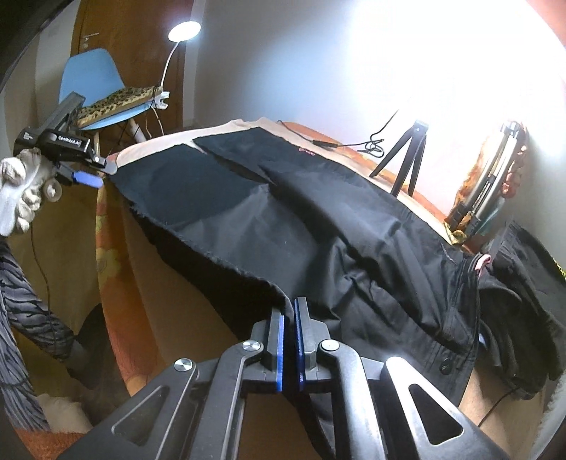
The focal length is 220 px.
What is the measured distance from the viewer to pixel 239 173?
37.5cm

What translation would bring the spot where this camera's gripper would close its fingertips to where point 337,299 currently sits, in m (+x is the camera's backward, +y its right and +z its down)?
(-0.091, 0.054, 0.022)

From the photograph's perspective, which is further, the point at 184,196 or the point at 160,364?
the point at 184,196

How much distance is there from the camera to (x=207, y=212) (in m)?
0.281

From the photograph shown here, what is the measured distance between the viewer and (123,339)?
0.519 feet

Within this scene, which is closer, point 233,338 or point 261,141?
point 233,338

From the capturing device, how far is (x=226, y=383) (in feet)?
0.188

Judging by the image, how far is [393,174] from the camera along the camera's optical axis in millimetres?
472

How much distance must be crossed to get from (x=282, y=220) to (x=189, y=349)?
20.1 centimetres

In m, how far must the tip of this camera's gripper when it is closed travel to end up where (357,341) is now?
0.114

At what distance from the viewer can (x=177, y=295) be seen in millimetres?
200

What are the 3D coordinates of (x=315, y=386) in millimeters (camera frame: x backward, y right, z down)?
(-66, 11, 52)

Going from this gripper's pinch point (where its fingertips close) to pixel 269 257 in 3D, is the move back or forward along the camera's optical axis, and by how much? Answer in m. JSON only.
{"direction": "forward", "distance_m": 0.122}

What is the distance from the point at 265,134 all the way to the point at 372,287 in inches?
18.91

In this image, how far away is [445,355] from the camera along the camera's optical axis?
0.181m

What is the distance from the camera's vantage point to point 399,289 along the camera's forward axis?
23.6 cm

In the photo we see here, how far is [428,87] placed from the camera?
12.27 inches

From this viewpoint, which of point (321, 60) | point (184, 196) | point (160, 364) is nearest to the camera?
point (160, 364)

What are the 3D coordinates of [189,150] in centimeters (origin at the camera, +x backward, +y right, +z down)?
(-38.7, -19.2, -18.7)

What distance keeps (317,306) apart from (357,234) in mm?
114

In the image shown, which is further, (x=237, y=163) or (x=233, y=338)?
(x=237, y=163)

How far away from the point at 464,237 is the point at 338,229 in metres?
0.323

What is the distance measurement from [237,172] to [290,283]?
0.801 ft

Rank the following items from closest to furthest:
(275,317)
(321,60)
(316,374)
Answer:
(316,374) < (275,317) < (321,60)

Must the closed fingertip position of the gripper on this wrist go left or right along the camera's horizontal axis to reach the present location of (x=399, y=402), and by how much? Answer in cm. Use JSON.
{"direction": "right", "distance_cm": 3.3}

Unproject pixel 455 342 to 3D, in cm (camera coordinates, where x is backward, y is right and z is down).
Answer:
(-18.5, 20.7, 12.1)

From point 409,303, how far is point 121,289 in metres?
0.334
